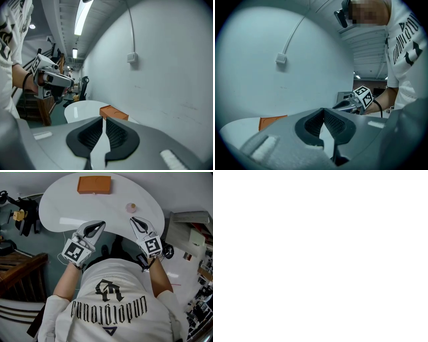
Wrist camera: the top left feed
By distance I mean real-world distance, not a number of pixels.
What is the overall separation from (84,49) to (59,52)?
365.7cm

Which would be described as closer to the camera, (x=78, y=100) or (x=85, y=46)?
(x=78, y=100)

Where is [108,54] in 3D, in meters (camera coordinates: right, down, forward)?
(0.045, -0.527, 0.951)

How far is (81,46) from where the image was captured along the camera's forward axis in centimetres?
251.9

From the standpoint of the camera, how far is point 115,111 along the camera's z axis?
20.42 inches

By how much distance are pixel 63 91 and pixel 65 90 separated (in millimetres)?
11

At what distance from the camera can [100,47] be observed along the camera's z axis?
49.61 inches

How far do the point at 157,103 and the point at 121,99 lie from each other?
1.290 ft

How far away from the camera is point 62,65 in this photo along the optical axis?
8.466 feet

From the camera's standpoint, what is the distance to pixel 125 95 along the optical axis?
0.62 metres

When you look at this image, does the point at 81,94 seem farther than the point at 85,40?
No

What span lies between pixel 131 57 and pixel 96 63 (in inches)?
46.17

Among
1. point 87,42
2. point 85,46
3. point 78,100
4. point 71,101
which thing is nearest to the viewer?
point 71,101

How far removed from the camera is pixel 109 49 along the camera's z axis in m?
0.93

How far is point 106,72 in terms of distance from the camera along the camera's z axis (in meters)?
1.03

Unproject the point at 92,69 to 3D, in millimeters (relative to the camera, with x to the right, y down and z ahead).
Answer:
(-421, -493, 1750)

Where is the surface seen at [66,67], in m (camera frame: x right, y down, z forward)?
(-3.180, -1.473, 3.928)

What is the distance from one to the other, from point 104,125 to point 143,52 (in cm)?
72.1

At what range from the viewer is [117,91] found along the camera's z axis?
0.75m

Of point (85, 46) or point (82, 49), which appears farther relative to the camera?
point (82, 49)

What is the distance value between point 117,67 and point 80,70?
3428 mm

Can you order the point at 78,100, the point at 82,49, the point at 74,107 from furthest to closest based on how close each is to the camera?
the point at 82,49 → the point at 78,100 → the point at 74,107

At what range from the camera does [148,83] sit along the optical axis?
420mm
